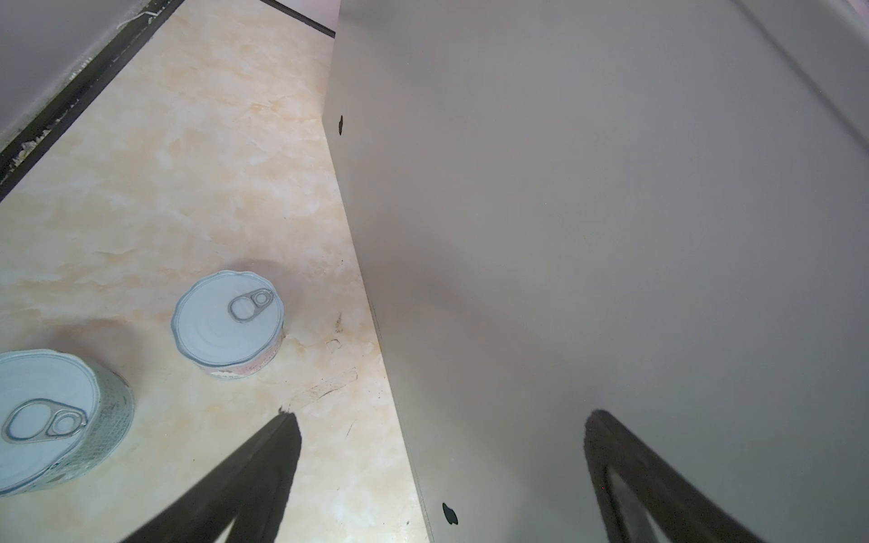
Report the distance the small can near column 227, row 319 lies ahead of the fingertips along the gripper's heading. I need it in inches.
Estimated 5.2 inches.
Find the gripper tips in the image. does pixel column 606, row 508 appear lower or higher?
In the image, pixel column 606, row 508 appears lower than the gripper tips.
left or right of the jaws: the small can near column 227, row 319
Looks like left.
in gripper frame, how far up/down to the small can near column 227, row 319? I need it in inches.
Move 2.3 inches down.
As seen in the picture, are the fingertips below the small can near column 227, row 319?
Yes.
